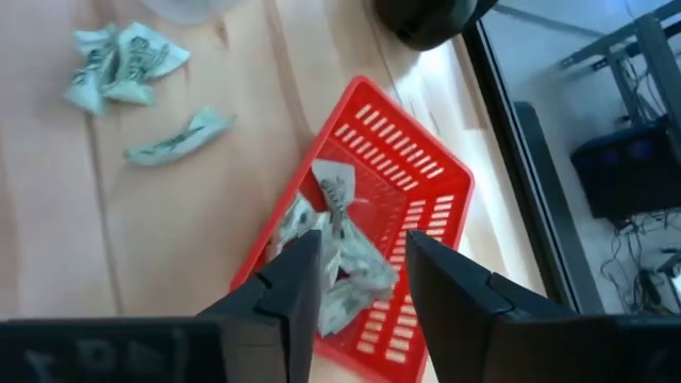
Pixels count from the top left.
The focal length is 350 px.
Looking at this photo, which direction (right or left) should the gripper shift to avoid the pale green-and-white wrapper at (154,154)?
right

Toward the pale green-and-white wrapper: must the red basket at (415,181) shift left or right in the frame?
left

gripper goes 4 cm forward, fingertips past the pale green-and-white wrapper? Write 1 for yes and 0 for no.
0

